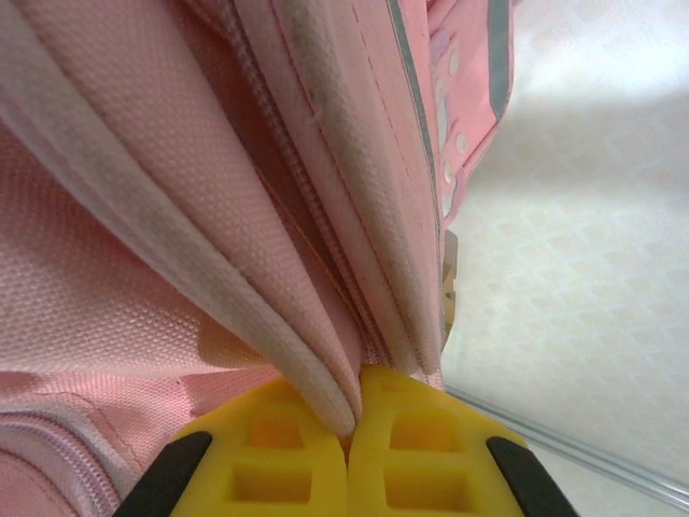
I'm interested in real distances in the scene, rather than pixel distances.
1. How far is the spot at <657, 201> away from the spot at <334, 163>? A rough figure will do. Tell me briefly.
Straight line: 537 millimetres.
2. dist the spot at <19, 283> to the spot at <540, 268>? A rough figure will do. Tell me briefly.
650 millimetres or so.
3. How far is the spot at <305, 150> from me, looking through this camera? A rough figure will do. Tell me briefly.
Roughly 65 millimetres from the viewpoint.
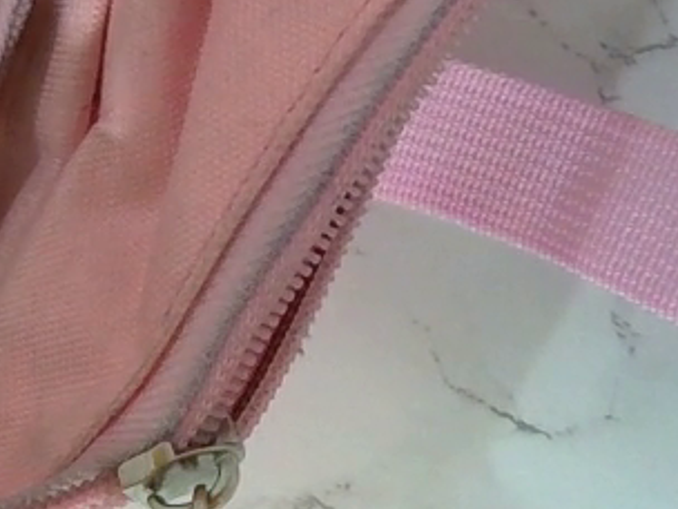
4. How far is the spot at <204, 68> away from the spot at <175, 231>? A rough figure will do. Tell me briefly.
Straight line: 19 millimetres.
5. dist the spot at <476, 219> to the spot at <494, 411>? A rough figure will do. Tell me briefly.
32 millimetres or so.
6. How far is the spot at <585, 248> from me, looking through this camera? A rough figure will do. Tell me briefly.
Roughly 147 millimetres from the viewpoint.
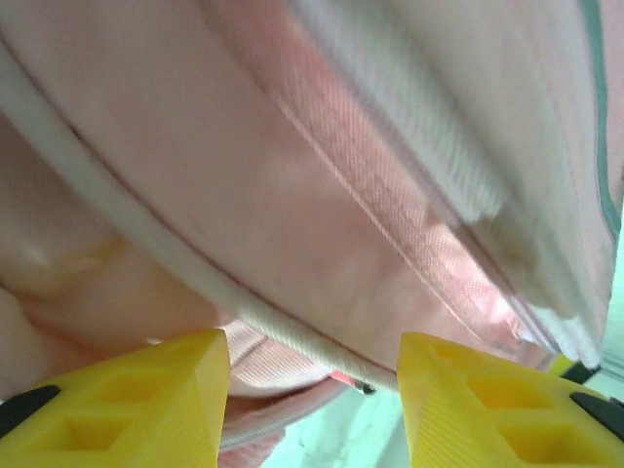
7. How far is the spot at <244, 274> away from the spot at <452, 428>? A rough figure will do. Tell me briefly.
Straight line: 49 millimetres.
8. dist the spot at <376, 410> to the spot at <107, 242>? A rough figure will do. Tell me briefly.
601 millimetres or so.
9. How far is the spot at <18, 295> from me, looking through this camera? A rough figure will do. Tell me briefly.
Roughly 75 millimetres from the viewpoint.
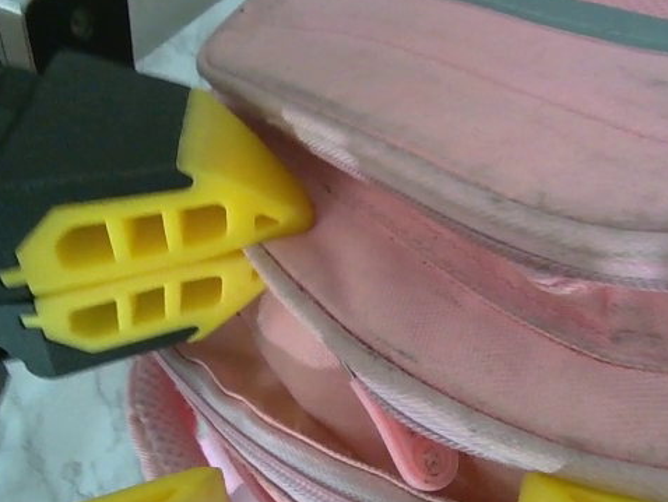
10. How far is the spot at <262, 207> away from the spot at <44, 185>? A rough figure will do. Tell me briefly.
Straight line: 42 millimetres.
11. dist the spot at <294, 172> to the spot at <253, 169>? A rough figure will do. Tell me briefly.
21 millimetres or so.
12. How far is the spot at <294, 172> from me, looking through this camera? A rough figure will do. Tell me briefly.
Roughly 144 millimetres from the viewpoint.
